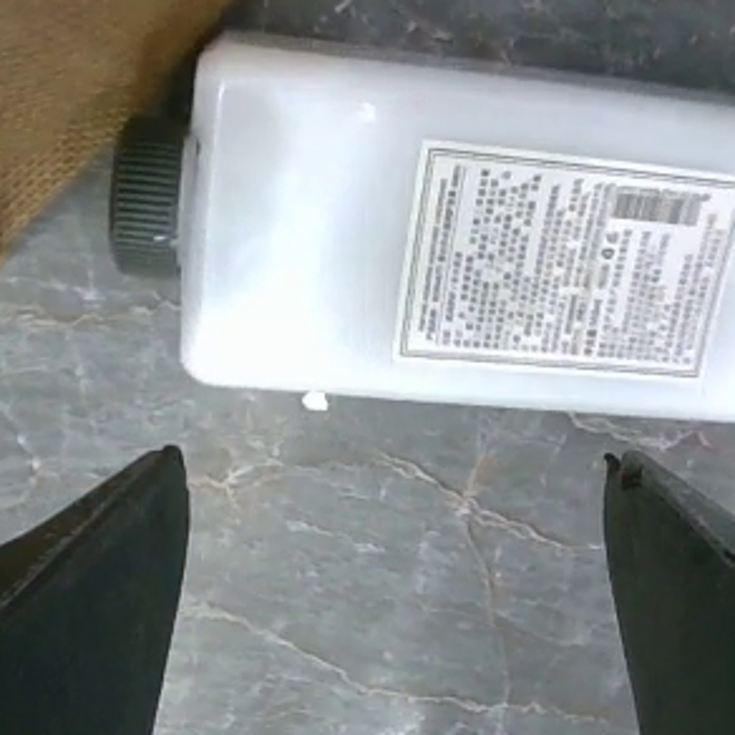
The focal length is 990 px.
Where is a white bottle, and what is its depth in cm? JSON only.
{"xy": [409, 230], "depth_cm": 20.8}
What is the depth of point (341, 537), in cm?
29.2
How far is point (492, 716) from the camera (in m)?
0.33
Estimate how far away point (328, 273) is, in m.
0.21
